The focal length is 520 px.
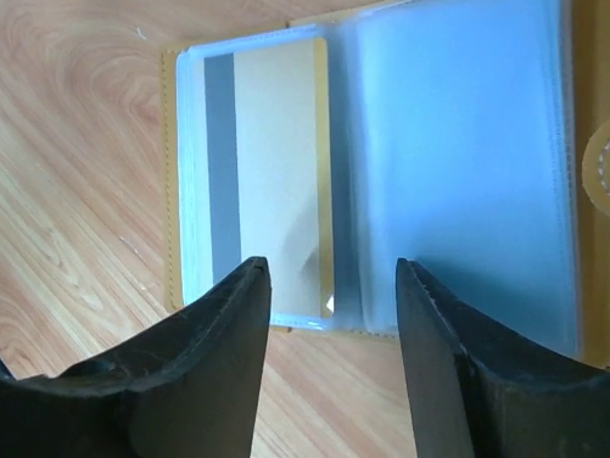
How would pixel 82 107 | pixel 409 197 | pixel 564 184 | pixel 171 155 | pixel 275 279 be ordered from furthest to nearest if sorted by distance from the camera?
pixel 82 107 → pixel 171 155 → pixel 275 279 → pixel 409 197 → pixel 564 184

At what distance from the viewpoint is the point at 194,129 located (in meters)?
0.185

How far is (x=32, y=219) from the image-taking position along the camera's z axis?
0.270 m

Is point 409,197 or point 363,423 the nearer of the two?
point 409,197

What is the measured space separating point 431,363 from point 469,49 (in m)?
0.077

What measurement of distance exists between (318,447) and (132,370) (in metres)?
0.125

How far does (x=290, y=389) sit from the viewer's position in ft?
0.616

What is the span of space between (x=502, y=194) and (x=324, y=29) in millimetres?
73

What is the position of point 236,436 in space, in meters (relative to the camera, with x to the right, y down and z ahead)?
(-0.013, 0.039, 0.101)

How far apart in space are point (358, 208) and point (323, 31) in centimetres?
5.4

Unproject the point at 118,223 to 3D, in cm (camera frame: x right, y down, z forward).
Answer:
(-8.1, -0.3, 23.3)

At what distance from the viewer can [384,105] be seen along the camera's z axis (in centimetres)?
14.3

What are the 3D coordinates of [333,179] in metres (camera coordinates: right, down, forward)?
(0.009, -0.015, 0.154)

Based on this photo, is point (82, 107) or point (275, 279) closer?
point (275, 279)

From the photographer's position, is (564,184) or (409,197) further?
(409,197)

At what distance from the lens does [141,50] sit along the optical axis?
0.707 ft

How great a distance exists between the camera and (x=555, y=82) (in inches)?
4.48

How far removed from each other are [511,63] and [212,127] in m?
0.101

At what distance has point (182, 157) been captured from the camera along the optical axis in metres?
0.191

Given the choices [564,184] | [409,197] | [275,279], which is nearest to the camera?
[564,184]

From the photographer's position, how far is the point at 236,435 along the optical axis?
10.1 cm

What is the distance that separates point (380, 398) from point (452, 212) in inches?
2.72

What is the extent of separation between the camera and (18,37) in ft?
0.863
